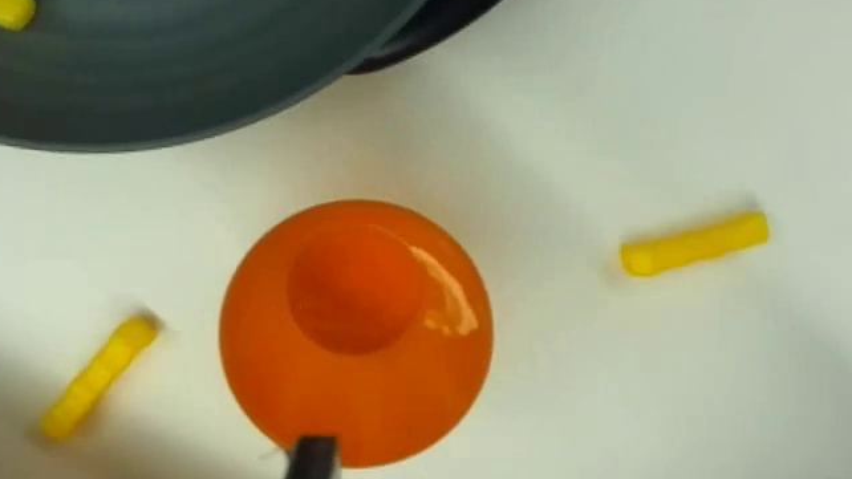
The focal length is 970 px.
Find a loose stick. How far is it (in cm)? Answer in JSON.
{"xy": [97, 380], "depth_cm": 34.0}
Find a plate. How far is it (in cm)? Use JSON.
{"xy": [181, 37], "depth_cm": 29.5}
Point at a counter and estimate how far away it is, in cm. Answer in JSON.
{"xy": [579, 434], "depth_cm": 36.9}
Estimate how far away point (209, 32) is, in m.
0.295
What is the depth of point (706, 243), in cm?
34.4
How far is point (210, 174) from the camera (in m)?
0.335
